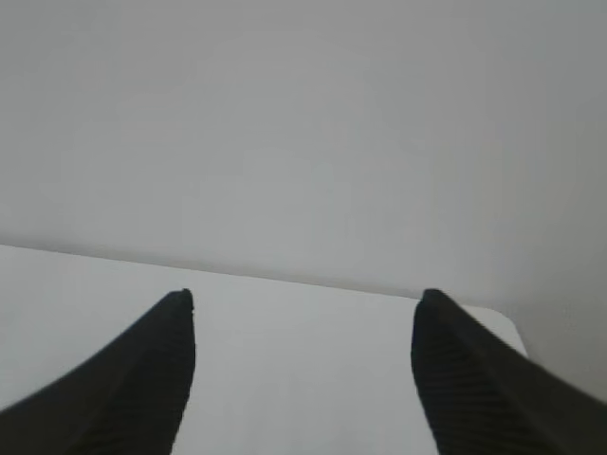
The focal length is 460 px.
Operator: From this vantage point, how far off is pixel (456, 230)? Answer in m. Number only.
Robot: 0.521
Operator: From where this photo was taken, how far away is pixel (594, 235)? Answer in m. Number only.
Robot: 0.501
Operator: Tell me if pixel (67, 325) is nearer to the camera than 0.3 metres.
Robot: no
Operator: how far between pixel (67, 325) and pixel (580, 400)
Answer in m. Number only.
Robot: 0.517
